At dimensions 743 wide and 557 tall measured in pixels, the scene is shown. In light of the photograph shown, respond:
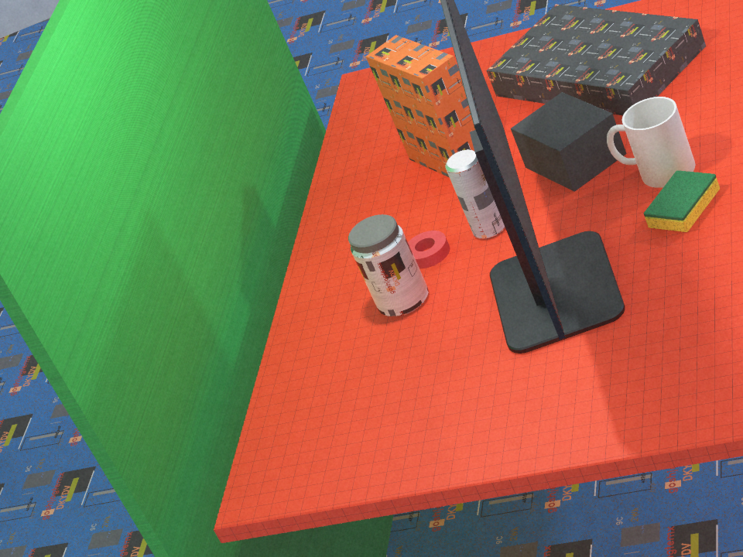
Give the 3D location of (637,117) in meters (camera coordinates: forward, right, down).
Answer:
(2.847, 0.392, -0.237)

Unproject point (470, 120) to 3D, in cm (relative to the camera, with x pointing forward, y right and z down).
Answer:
(299.7, 15.4, -24.6)

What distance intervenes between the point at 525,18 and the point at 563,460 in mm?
2483

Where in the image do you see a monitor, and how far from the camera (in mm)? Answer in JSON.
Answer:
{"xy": [563, 258], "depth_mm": 2767}

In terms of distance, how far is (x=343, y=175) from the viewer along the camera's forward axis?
10.468 feet

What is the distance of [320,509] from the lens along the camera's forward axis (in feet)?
8.342

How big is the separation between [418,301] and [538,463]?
42.9 centimetres

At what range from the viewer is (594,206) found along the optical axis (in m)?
2.859

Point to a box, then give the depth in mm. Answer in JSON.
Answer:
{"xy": [567, 141], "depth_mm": 2878}

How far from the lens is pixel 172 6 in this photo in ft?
9.858

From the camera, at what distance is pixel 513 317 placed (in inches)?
106.33

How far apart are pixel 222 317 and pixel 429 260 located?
33.3 centimetres

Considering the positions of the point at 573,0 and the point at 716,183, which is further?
the point at 573,0

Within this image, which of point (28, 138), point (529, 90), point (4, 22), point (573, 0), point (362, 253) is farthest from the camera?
point (4, 22)

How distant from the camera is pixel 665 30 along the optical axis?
3075 mm

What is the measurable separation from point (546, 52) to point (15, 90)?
999 millimetres

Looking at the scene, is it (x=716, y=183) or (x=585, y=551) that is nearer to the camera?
(x=716, y=183)

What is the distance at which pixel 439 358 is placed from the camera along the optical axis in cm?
270.5

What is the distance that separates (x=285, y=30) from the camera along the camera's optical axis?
17.045 feet
